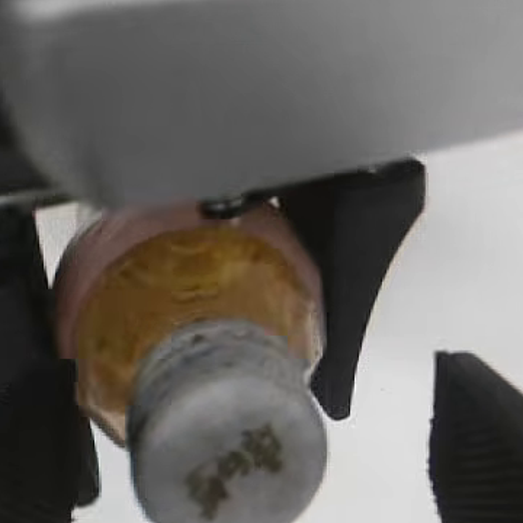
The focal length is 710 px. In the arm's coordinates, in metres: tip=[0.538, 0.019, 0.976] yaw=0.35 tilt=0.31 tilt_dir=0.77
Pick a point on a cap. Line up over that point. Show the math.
Cap: pixel (224, 452)
Where the gripper would land: (261, 411)
Offset right in the image ≈ -0.010 m
Offset up in the image ≈ 0.004 m
Image right, in the arm's axes = (cos(yaw), sin(yaw)) = (cos(0.35), sin(0.35)) = (0.939, 0.343)
Image up, in the arm's axes = (-sin(yaw), cos(yaw)) = (-0.343, 0.939)
Move = offset right * image right + offset up * image up = -0.010 * (0.939, 0.343) + 0.004 * (-0.343, 0.939) = (-0.011, 0.000) m
Target = tip + move = (0.538, 0.019) + (-0.011, 0.000) = (0.527, 0.019) m
Length of the move = sqrt((-0.011)^2 + 0.000^2) = 0.011 m
Lined up before the move (within 0.02 m)? 0.011 < 0.02, so yes
